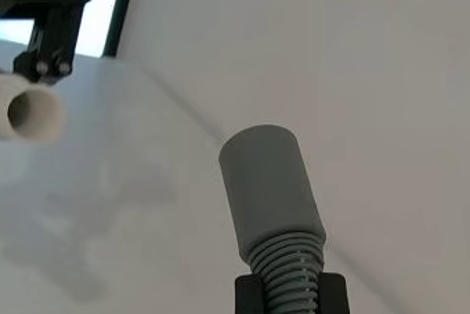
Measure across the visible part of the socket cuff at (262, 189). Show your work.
True size ≈ 2.8 cm
Edge pixels: (228, 200), (307, 177)
Apparent size = sqrt((307 - 228)^2 + (200 - 177)^2) = 82 px
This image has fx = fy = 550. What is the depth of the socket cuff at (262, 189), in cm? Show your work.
Depth = focal length * true size / apparent size = 550 * 2.8 / 82 = 18.8 cm
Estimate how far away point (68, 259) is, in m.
0.42
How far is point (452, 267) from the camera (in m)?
0.50
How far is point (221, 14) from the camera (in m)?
0.76
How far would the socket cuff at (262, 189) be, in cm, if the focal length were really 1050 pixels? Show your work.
Depth = focal length * true size / apparent size = 1050 * 2.8 / 82 = 35.9 cm
